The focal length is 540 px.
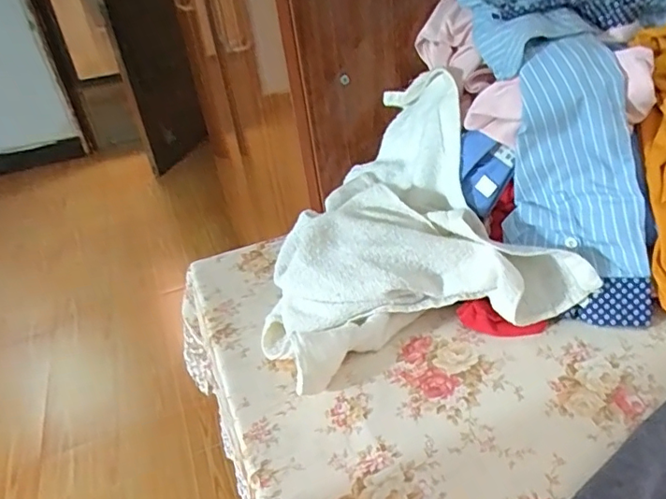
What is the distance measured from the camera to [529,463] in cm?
39.3

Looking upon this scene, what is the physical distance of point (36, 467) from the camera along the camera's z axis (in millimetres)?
1410

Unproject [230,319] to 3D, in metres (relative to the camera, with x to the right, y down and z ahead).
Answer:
(-0.109, 0.075, 0.591)

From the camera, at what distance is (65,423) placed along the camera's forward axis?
149.9cm

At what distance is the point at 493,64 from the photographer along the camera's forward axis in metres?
0.56

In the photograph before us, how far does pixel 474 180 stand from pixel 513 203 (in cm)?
4.7

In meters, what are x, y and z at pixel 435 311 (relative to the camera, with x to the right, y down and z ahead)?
(0.104, 0.063, 0.545)

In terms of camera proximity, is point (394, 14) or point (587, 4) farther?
point (394, 14)

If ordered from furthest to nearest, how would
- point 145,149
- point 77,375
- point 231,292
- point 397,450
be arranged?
point 145,149, point 77,375, point 231,292, point 397,450

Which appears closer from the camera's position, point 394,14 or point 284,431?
point 284,431

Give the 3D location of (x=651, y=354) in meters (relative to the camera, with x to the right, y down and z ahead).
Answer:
(0.280, 0.093, 0.460)

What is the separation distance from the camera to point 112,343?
1.72 metres

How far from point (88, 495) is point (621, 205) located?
51.16 inches

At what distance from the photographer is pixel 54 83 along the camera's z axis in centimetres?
257.7

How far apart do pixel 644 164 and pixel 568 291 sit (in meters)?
0.14

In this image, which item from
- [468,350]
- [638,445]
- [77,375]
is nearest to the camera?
[638,445]

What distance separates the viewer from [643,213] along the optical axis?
485mm

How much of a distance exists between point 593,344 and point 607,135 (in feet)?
0.64

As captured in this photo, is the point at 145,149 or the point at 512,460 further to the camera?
the point at 145,149

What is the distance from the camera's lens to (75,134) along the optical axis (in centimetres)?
263.3

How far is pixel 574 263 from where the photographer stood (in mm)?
503

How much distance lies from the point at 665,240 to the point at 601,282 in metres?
0.07

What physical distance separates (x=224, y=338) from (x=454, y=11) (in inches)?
18.19
